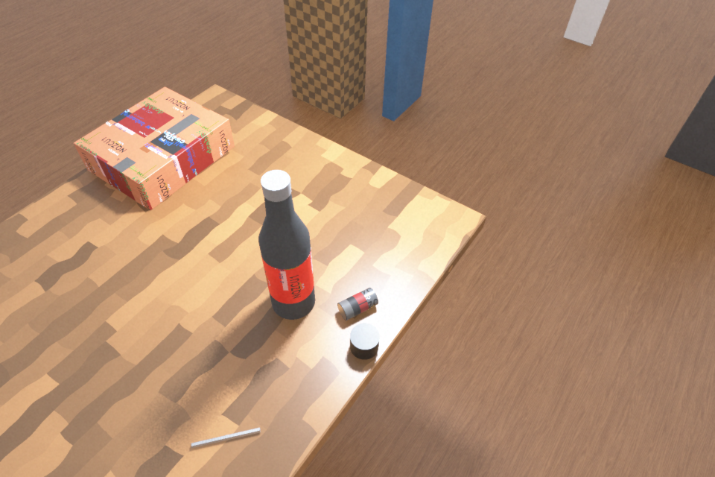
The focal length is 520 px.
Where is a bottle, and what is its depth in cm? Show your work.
Location: (285, 250)
Edge pixels: (260, 247), (310, 242)
Size in the image = √((310 − 260)² + (247 − 242)²) = 50 px
Real size ≈ 5.7 cm
Distance = focal length × real size / size in the image = 520 × 5.7 / 50 = 59.3 cm
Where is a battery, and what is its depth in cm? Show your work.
Location: (357, 303)
Edge pixels: (339, 312), (375, 294)
Size in the image = √((375 − 339)² + (312 − 294)²) = 40 px
Real size ≈ 5.4 cm
Distance = focal length × real size / size in the image = 520 × 5.4 / 40 = 70.2 cm
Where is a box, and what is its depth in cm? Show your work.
Location: (156, 146)
Edge pixels: (105, 181), (203, 106)
Size in the image = √((203 − 105)² + (181 − 106)²) = 123 px
Real size ≈ 20.1 cm
Distance = focal length × real size / size in the image = 520 × 20.1 / 123 = 85.0 cm
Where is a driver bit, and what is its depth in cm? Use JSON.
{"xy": [226, 437], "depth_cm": 58.8}
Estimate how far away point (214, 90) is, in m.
1.02
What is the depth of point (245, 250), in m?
0.77
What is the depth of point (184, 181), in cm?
84.6
